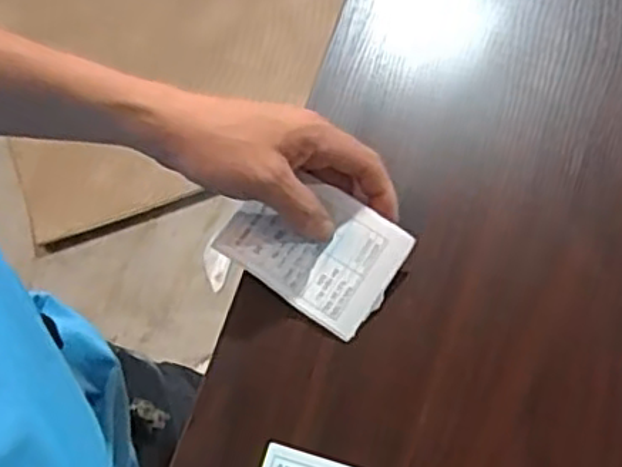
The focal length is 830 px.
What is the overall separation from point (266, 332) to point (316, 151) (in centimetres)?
11.6

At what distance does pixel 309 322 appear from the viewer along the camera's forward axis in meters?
0.52

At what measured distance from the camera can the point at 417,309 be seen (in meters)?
0.53

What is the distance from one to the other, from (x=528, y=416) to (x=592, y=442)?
0.04 meters

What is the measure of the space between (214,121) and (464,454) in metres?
0.25

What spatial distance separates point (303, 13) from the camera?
6.619 ft

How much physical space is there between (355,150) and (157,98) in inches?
4.85

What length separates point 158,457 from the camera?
741 mm

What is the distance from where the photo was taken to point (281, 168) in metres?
0.49

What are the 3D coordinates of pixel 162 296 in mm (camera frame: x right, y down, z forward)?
(-283, 122, 1582)

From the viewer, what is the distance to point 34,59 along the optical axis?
46.9 cm

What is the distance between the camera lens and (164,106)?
1.575 feet

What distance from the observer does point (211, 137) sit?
477 mm

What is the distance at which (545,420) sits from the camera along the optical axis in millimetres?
509

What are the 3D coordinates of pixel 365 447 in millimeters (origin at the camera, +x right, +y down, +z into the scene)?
(33, 129, 494)

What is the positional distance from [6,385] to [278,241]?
198 millimetres

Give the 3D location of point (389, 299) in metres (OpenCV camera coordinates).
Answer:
(0.050, 0.043, 0.529)

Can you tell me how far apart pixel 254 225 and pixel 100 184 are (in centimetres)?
114.5
